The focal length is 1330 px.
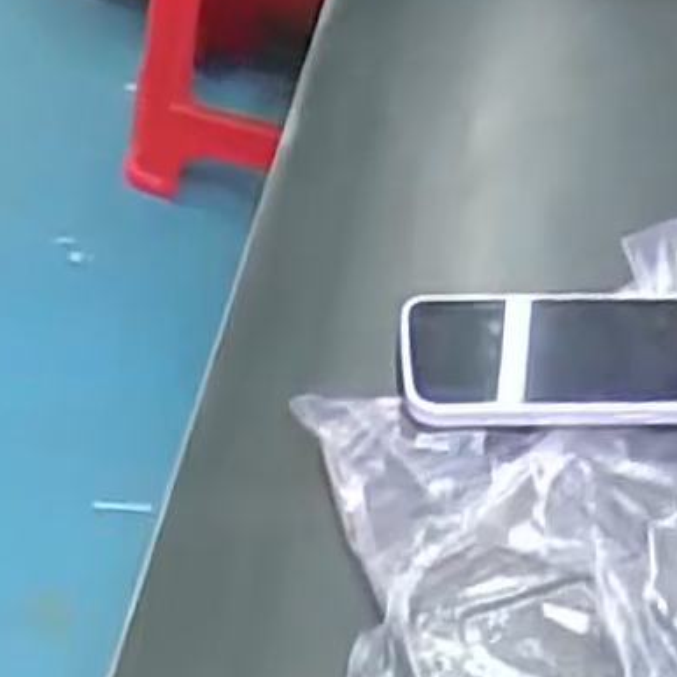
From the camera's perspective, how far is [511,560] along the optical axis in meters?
0.517

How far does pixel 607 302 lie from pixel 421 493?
0.459 ft

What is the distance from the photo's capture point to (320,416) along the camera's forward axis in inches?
21.95

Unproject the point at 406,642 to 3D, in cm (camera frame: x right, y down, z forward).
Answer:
(2.4, 10.8, 48.9)

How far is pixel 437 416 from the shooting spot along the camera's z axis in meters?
0.565

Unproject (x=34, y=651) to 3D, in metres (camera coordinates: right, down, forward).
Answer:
(-0.333, 0.341, 1.524)

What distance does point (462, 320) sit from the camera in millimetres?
600

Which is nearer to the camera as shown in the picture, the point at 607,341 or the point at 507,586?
the point at 507,586

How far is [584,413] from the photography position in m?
0.563

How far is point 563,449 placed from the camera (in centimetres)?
55.4

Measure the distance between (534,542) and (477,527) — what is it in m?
0.022

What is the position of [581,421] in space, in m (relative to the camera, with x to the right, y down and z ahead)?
(0.102, 0.035, 0.563)

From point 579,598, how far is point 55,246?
52.33 inches

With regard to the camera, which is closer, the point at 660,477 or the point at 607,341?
the point at 660,477

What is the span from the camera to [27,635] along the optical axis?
1.539m

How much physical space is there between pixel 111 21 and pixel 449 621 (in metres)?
1.629

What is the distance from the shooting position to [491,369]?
58.4 centimetres

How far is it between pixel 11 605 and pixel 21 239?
0.467 meters

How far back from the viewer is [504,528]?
0.526 metres

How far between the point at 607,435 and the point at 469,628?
0.109 m
